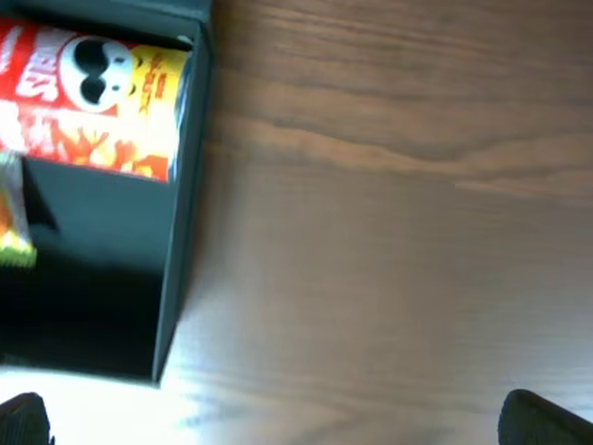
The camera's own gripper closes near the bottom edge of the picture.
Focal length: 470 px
Prompt: does the can fall within 40 cm of gripper tips
Response: Yes.

